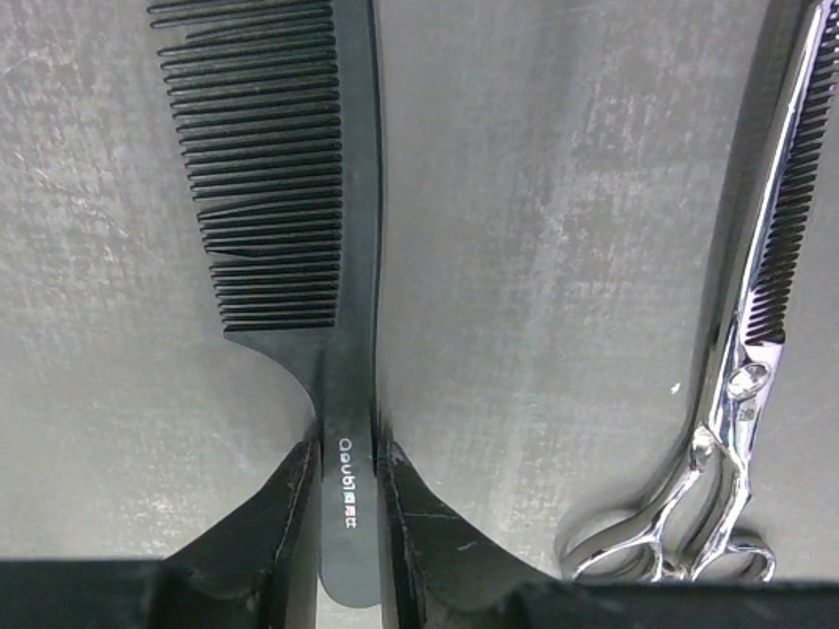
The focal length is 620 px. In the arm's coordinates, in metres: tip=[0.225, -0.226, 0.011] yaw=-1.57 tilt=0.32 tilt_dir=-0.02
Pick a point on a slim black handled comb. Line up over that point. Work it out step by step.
Slim black handled comb: pixel (271, 79)
Spot straight below the gripper: (348, 457)
Gap right in the image ≈ -0.012 m
Gap up in the image ≈ 0.084 m
Image right, in the arm's axes = (cos(yaw), sin(yaw)) = (cos(-1.57), sin(-1.57)) = (0.001, -1.000)
Image up, in the arm's axes = (-sin(yaw), cos(yaw)) = (1.000, 0.001)
Move = gap right × image right + gap up × image up = -0.012 × (0.001, -1.000) + 0.084 × (1.000, 0.001) = (0.084, 0.012) m
New position = tip + move = (0.225, -0.226) + (0.084, 0.012) = (0.309, -0.214) m
Length of the move = √(0.084² + 0.012²) = 0.085 m
Lined up to begin with (within 0.02 m)? 0.085 ≥ 0.02, so no
